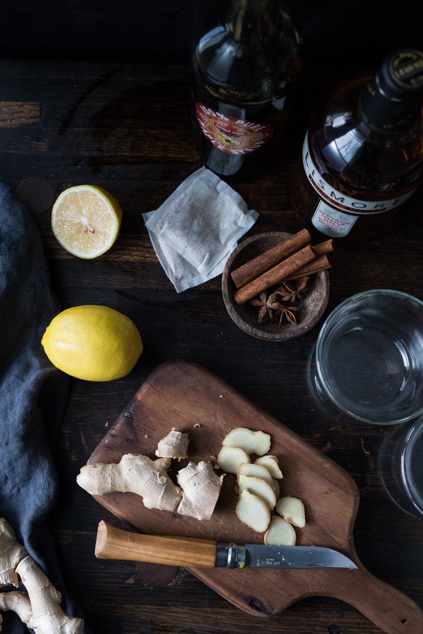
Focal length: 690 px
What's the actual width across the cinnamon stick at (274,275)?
Maybe 12 mm.

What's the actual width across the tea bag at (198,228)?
Maybe 70 mm.

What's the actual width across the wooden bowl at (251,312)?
Maybe 84 mm.

